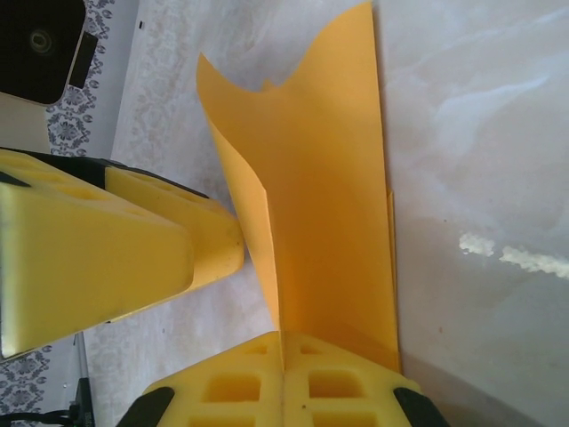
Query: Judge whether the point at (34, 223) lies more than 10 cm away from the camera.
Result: no
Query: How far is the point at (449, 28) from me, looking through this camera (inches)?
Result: ~3.4 in
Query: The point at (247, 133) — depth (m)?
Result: ~0.134 m
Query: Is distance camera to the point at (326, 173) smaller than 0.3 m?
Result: yes
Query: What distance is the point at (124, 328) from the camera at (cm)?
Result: ~30.5 cm
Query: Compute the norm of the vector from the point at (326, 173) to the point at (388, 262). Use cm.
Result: ~3.5 cm
